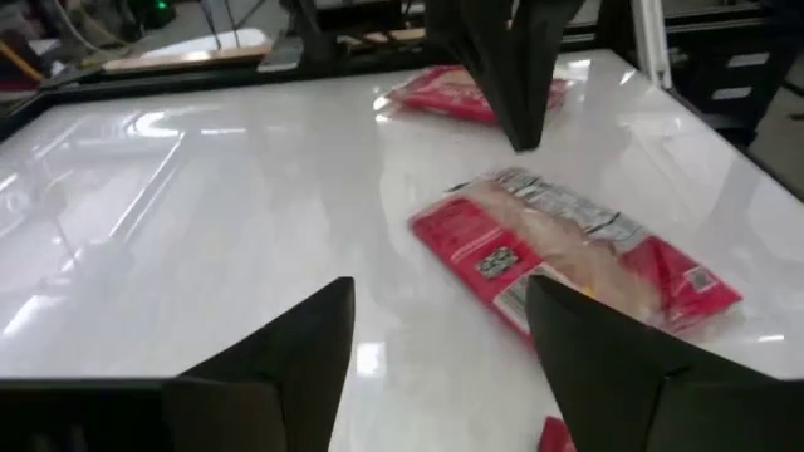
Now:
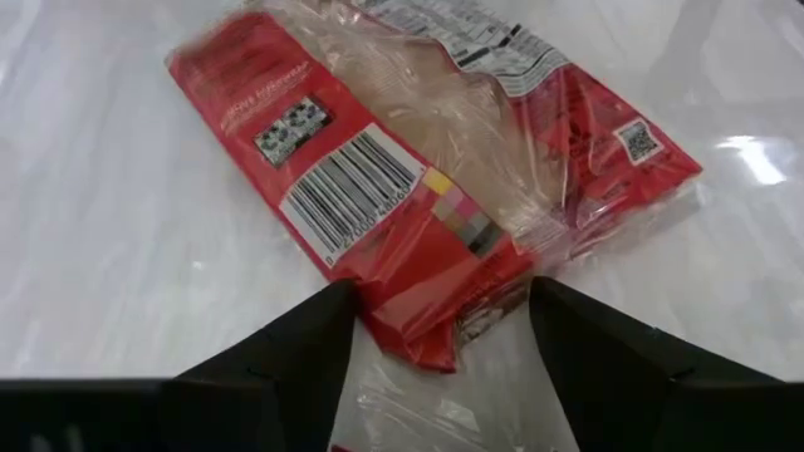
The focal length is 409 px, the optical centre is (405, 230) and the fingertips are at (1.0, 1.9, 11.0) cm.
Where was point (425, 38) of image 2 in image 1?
[565, 218]
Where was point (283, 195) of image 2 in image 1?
[495, 296]
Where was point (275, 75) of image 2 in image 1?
[481, 234]
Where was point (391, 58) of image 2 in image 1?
[548, 228]
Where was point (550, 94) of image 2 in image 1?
[644, 251]
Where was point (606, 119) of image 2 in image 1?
[679, 266]
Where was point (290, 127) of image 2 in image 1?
[496, 261]
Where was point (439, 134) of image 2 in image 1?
[583, 270]
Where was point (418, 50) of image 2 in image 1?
[563, 225]
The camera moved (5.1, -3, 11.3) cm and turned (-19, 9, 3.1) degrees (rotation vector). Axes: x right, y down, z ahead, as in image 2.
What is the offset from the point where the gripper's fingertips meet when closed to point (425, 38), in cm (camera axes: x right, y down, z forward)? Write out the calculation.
In image 1: (565, 218)
Lens distortion: small
With the camera's turn undone = (565, 218) rotated by (19, -9, -3.1) degrees = (498, 72)
Disparity in x = 498 - 425 = 73 px
Pixels from centre = 498 - 405 = 93 px
Depth = (focal length * move right - pixels from centre * move ahead) / disparity = (409 * 5.1 - 93 * 11.3) / 73 = (2085.9 - 1050.9) / 73 = 1035 / 73 = 14.2 cm
Right of the camera = (x - centre x) * depth / focal length = (425 - 405) * 14.2 / 409 = 0.7 cm
Down from the camera = (y - centre y) * depth / focal length = (38 - 230) * 14.2 / 409 = -6.7 cm
Offset = (right, down, depth) - fingertips = (0.7, -6.7, 14.2) - (1.0, 1.9, 11.0) = (-0.3, -8.6, 3.2) cm
Would closing now pinch that exact spot? no
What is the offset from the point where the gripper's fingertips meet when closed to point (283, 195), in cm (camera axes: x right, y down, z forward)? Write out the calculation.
In image 1: (495, 296)
Lens distortion: small
With the camera's turn undone = (495, 296) rotated by (19, -9, -3.1) degrees = (429, 156)
Disparity in x = 429 - 283 = 146 px
Pixels from centre = 429 - 405 = 24 px
Depth = (focal length * move right - pixels from centre * move ahead) / disparity = (409 * 5.1 - 24 * 11.3) / 146 = (2085.9 - 271.2) / 146 = 1814.7 / 146 = 12.4 cm
Right of the camera = (x - centre x) * depth / focal length = (283 - 405) * 12.4 / 409 = -3.7 cm
Down from the camera = (y - centre y) * depth / focal length = (195 - 230) * 12.4 / 409 = -1.1 cm
Offset = (right, down, depth) - fingertips = (-3.7, -1.1, 12.4) - (1.0, 1.9, 11.0) = (-4.7, -3.0, 1.4) cm
Would closing now pinch that exact spot? no
